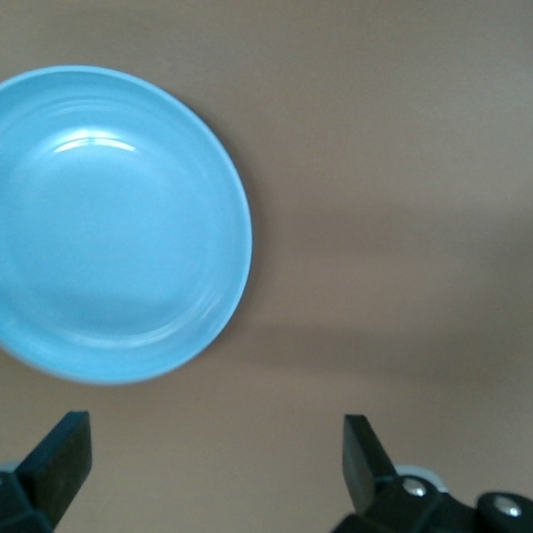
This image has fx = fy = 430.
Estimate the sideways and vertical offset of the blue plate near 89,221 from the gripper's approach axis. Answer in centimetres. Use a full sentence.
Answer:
The sideways and vertical offset from the gripper's axis to the blue plate near 89,221 is 9.2 centimetres to the left and 7.6 centimetres up.
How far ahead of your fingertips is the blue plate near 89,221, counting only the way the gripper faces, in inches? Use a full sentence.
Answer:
Depth-wise, along the approach, the blue plate near 89,221 lies in front of the fingers by 5.0 inches.
